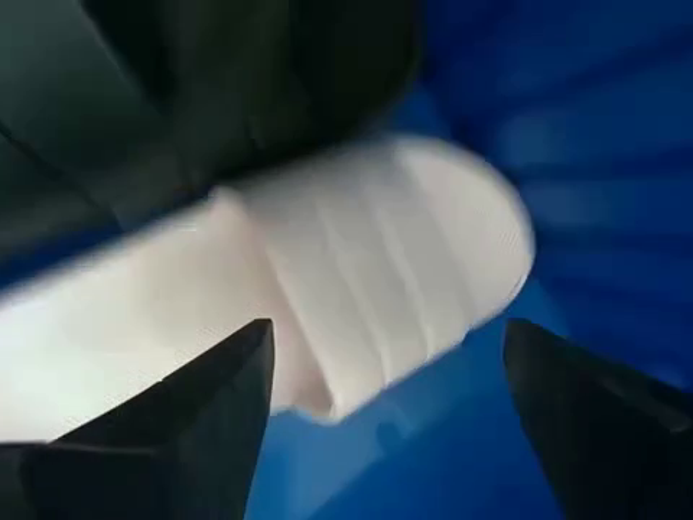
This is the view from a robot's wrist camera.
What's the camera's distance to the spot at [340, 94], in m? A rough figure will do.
It's roughly 0.17 m from the lens.
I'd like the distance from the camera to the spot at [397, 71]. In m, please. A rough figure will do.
The depth is 0.18 m.
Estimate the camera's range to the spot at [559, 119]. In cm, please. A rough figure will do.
Looks like 16 cm.
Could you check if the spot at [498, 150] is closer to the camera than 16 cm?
No
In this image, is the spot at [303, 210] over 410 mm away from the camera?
No
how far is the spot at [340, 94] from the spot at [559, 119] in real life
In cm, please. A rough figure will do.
Straight line: 8 cm.
